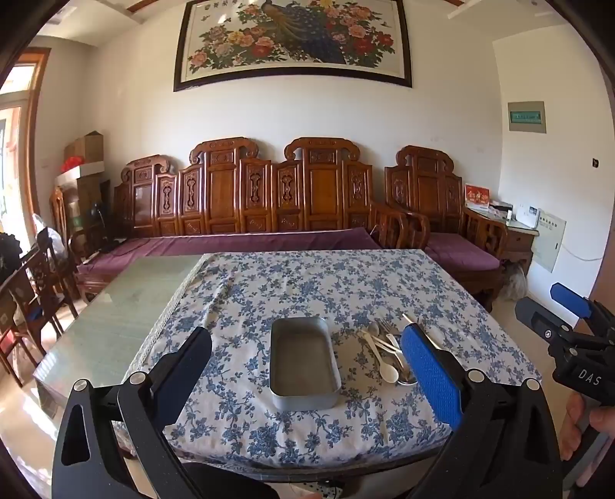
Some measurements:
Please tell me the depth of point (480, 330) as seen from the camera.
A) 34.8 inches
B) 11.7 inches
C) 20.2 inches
C
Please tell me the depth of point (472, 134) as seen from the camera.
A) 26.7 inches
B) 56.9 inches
B
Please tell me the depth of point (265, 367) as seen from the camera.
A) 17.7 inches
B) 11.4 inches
A
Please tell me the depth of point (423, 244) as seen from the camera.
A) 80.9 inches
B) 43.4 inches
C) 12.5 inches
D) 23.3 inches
B
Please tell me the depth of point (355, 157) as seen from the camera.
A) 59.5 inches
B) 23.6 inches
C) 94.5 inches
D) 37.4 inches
A
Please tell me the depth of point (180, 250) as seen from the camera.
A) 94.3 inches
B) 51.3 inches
B
